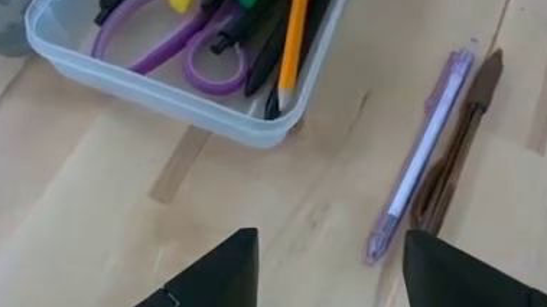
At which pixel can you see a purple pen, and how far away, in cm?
[423, 156], 25.6 cm

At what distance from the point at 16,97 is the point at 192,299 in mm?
241

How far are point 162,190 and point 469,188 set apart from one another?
0.168 meters

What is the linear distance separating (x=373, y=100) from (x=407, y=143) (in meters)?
0.033

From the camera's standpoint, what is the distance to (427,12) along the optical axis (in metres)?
0.300

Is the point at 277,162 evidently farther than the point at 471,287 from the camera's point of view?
Yes

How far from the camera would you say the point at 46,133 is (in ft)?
0.849

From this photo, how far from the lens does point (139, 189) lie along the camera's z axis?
0.817 ft

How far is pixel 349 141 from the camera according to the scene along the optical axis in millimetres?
263

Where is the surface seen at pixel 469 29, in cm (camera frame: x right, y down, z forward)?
(12.6, -7.9, 29.7)

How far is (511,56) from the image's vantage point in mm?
290

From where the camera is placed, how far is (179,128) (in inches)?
10.34

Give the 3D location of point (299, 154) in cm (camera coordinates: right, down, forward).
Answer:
(1.5, 0.1, 25.9)

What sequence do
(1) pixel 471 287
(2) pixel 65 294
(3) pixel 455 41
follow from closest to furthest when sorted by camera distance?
1. (1) pixel 471 287
2. (2) pixel 65 294
3. (3) pixel 455 41

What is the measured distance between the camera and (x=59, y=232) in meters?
0.240

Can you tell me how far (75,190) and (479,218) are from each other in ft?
0.711

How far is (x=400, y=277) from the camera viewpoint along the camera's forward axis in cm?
23.6

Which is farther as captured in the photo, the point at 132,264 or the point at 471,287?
the point at 132,264
